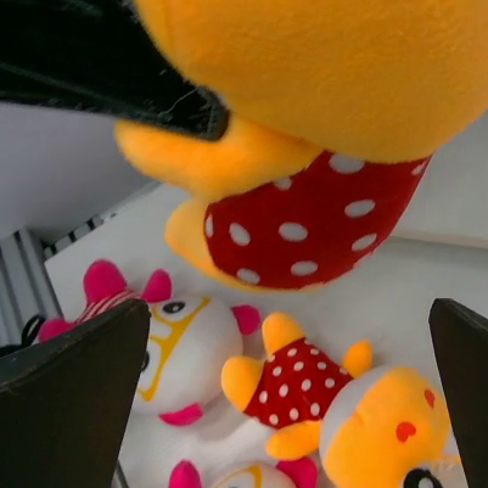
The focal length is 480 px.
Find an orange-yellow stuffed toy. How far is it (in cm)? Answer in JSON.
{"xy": [377, 426], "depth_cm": 33.4}
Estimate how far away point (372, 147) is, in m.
0.100
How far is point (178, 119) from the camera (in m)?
0.116
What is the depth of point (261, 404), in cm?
38.9
